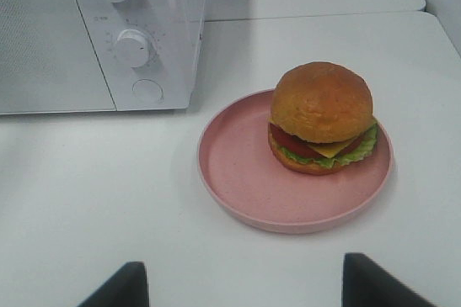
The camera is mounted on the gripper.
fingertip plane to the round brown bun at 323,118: 11.8 in
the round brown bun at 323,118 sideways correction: right by 3.5 in
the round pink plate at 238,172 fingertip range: 13.9 in
